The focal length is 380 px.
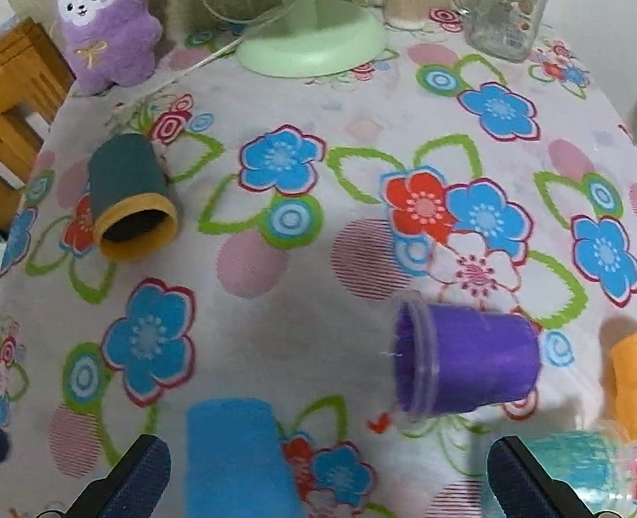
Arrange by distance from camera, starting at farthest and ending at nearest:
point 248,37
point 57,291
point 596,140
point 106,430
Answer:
point 248,37
point 596,140
point 57,291
point 106,430

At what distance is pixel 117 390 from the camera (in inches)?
9.64

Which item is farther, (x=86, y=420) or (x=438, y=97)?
(x=438, y=97)

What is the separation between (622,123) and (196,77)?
0.500m

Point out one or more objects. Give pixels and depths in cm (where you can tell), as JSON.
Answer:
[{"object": "blue cup", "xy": [238, 468]}, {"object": "flowered tablecloth", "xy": [331, 278], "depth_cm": 26.6}, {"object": "purple plush toy", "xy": [104, 19]}, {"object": "teal cup", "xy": [571, 462], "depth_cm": 14.1}, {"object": "purple cup", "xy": [465, 362], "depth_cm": 17.0}]

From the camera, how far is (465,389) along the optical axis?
0.171 meters

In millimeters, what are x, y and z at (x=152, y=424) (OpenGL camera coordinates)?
(-118, -111, -231)

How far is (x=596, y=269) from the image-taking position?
0.251 m

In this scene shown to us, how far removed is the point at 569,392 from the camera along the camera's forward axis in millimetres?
213

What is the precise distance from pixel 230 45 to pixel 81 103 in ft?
0.718

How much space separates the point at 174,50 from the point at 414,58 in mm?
307

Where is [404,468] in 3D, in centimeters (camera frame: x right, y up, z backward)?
(5.3, -12.6, -20.5)

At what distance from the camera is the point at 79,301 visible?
283 millimetres

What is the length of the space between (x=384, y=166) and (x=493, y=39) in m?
0.239

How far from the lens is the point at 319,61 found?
1.212ft

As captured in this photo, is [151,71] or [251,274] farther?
[151,71]

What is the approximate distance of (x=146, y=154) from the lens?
0.955 feet

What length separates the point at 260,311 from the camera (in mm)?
261
